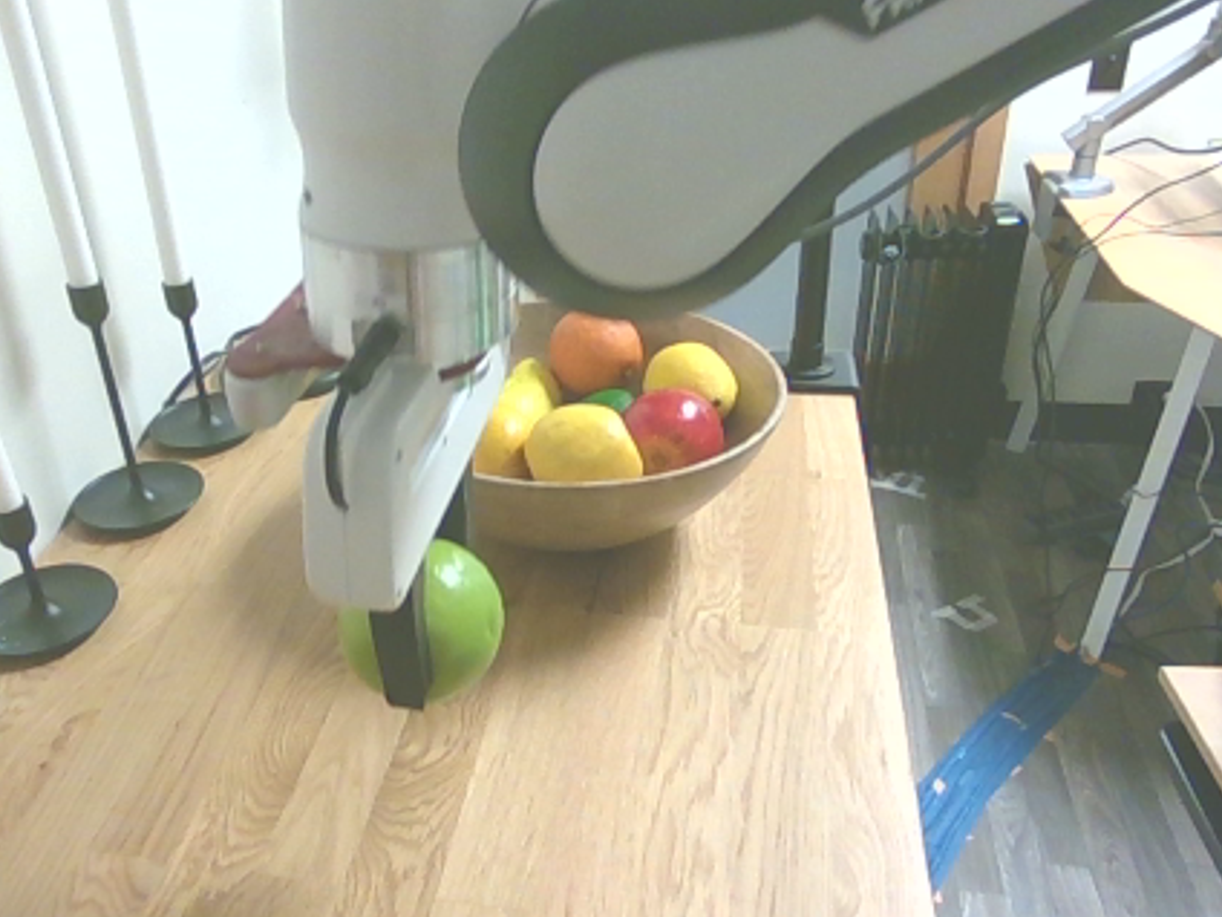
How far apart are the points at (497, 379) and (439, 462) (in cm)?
11.0
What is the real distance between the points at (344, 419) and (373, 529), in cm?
4.4
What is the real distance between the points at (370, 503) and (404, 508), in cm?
1.9
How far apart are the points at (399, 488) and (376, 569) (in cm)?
3.1
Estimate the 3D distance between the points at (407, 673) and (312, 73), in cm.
26.5
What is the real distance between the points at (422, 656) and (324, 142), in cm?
22.9
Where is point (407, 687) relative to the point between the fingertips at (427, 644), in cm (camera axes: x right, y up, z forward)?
-0.8, -1.4, -3.4
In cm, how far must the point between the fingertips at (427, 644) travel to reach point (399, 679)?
3.9
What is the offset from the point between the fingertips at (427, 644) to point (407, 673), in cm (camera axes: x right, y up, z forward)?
-0.8, -0.6, -4.1
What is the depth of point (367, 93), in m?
0.388
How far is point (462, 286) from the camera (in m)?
0.428
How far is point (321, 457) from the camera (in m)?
0.406
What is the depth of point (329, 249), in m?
0.426
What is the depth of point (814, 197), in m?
0.317
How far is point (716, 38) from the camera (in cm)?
29.6
